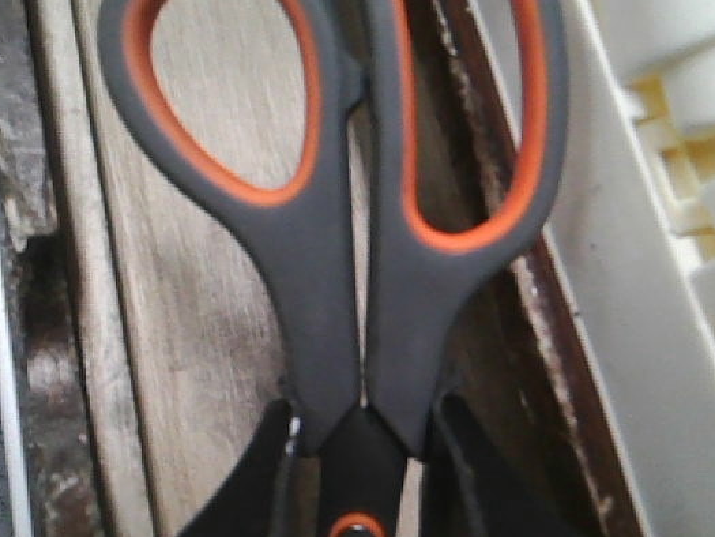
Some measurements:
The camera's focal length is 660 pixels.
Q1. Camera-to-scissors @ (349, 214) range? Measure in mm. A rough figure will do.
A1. 106

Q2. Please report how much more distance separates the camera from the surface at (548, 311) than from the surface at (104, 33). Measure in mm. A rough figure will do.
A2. 35

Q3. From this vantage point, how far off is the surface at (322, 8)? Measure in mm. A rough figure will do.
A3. 100

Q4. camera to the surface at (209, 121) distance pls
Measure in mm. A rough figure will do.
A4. 182

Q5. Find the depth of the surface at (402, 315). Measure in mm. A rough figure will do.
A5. 108

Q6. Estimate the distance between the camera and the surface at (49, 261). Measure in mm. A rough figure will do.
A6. 129

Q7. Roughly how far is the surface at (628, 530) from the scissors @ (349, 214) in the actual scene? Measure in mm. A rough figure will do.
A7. 79

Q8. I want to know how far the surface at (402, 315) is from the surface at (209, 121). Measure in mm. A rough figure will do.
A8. 100

